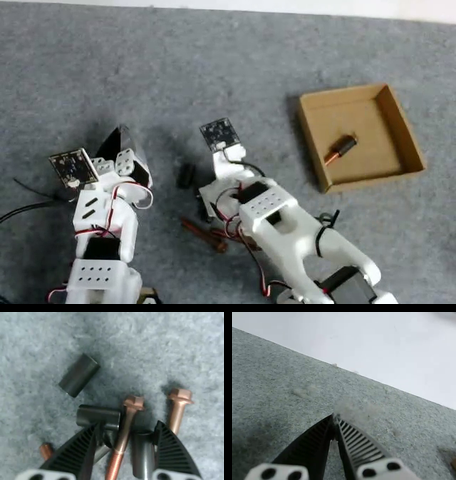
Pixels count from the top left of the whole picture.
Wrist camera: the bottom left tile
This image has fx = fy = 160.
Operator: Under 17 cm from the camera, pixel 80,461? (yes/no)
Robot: Yes.
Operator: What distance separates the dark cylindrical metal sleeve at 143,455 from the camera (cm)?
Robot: 11.3 cm.
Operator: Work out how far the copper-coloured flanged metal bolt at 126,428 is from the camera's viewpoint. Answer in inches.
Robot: 4.8 in.
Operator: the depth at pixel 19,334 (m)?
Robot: 0.135 m.
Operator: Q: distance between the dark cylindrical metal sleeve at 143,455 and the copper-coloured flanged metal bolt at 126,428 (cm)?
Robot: 2.3 cm.
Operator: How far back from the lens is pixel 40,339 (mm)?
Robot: 134 mm.
